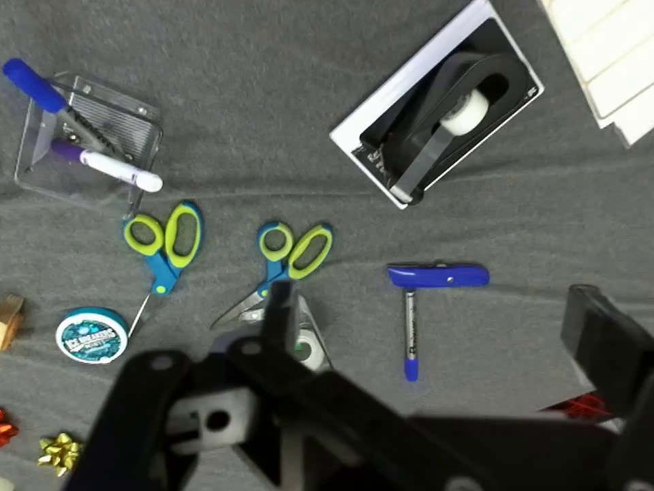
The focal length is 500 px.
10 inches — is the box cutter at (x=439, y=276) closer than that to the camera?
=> Nope.
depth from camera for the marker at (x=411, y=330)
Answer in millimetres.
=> It's roughly 683 millimetres from the lens.
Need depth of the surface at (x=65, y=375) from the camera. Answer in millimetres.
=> That's 648 millimetres.
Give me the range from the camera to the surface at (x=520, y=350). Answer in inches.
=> 29.3 inches.
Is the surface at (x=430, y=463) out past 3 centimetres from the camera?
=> Yep.
